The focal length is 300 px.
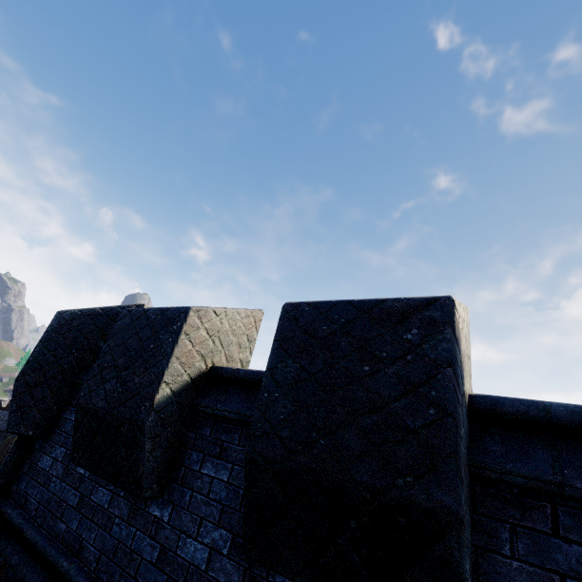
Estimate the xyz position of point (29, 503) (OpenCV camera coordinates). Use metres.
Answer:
(-3.30, 2.71, 3.91)

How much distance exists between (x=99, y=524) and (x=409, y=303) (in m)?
3.78

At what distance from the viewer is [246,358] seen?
4.02 metres

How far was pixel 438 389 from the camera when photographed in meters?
1.72

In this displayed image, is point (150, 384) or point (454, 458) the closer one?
point (454, 458)

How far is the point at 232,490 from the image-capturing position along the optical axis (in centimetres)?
262

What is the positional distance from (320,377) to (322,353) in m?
0.17

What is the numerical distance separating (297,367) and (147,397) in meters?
1.63

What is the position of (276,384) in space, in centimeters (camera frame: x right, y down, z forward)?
(-11, 71, 228)

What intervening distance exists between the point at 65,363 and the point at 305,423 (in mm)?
4519

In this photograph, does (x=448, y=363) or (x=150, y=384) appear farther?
(x=150, y=384)

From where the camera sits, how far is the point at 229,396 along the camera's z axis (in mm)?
3120

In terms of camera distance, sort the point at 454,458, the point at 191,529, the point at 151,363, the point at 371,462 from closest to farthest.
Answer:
the point at 454,458 → the point at 371,462 → the point at 191,529 → the point at 151,363

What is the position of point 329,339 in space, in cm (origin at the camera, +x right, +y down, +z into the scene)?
(29, 37, 224)

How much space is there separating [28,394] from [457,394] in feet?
18.4

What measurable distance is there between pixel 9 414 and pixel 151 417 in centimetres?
313

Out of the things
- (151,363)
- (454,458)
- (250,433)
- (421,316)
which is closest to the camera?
(454,458)

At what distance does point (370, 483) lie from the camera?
1.67m

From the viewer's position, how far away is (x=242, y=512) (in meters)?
2.49

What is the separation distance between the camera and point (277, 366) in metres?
2.36

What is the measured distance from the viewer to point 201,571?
243 cm

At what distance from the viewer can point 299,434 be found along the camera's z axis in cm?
201

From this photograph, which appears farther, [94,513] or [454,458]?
[94,513]
